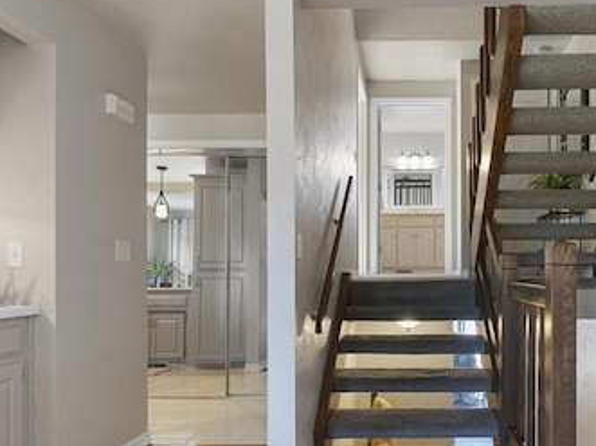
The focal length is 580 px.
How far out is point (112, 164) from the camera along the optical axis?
3441 mm

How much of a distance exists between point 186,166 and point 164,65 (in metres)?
2.85

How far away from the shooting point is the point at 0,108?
117 inches

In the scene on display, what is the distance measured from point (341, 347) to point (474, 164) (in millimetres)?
1635

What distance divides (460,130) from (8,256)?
462cm

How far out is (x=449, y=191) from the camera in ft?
20.9

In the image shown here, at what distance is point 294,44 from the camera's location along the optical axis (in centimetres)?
276

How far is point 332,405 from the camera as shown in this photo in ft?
11.5

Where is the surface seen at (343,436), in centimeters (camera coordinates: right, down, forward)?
(25, 118, 312)

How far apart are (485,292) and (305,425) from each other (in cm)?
170

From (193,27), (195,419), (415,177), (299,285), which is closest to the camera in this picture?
(299,285)

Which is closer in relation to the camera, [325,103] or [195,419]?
[325,103]

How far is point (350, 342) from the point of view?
12.5 feet

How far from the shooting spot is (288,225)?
8.81ft

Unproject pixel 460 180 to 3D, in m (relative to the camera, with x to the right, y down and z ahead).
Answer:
(1.81, -0.47, 6.33)

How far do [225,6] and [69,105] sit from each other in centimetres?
89

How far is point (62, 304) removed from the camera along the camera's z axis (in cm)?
291

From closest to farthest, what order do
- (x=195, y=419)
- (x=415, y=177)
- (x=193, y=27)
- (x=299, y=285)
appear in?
(x=299, y=285) < (x=193, y=27) < (x=195, y=419) < (x=415, y=177)

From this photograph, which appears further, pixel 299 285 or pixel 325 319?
pixel 325 319

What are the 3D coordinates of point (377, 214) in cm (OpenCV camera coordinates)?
(93, -9, 667)

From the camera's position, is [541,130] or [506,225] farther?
[506,225]

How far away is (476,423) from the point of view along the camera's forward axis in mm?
3065

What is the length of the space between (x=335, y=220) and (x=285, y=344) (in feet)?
5.03
